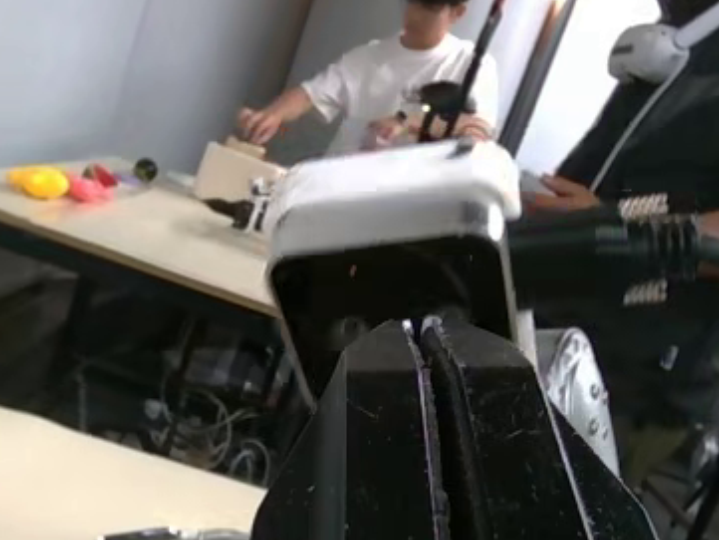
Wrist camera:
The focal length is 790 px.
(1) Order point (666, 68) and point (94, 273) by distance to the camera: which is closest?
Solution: Point (666, 68).
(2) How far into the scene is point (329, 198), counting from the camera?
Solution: 14.0 cm.
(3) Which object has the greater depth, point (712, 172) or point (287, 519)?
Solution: Point (712, 172).
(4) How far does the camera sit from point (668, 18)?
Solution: 103.7 cm.
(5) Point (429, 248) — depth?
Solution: 13.6 cm.
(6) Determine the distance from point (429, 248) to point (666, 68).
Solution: 96.4 cm.
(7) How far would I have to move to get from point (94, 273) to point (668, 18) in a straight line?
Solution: 91.7 cm.
